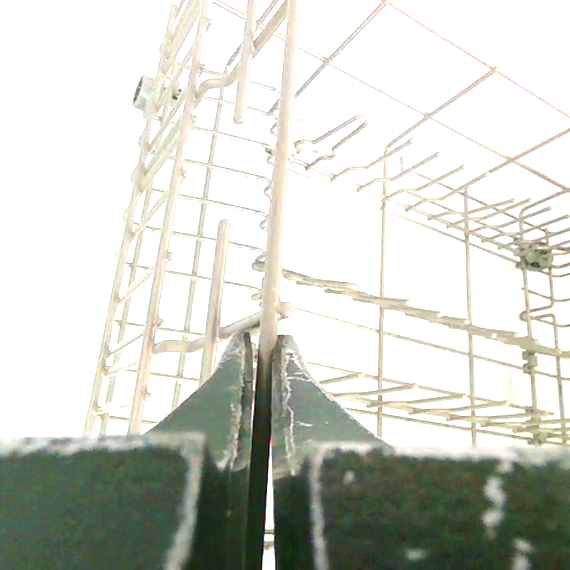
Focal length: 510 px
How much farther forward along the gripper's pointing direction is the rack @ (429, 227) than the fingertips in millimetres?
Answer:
296 millimeters
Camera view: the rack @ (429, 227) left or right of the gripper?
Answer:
right
